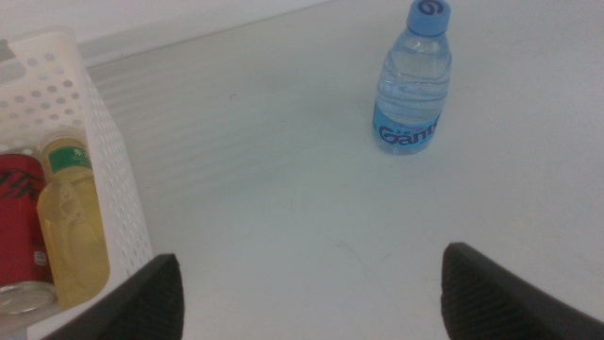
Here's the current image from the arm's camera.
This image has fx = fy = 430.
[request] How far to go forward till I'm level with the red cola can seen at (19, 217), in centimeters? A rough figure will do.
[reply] 21 cm in the pointing direction.
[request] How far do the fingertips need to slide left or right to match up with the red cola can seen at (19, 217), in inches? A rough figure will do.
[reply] Estimate: 9 in left.
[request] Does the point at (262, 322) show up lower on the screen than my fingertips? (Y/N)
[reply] Y.
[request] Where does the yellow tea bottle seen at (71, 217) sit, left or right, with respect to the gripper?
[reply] The answer is left.
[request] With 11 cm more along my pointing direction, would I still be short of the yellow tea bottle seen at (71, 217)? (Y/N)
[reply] Y
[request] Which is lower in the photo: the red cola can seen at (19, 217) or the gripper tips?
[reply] In the photo, the gripper tips appear lower than the red cola can seen at (19, 217).
